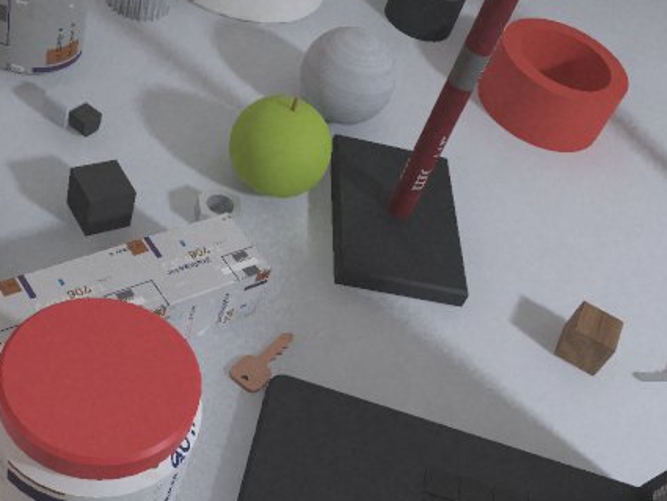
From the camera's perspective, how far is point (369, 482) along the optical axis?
45.7cm

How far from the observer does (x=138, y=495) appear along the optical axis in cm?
34.4

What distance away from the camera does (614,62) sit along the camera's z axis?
744 millimetres

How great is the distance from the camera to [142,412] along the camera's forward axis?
0.341m

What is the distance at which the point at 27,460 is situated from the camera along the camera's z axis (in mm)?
332

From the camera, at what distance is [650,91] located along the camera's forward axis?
0.829 m

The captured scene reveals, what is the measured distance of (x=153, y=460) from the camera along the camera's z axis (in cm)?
33.7

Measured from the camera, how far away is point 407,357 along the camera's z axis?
53.6 cm
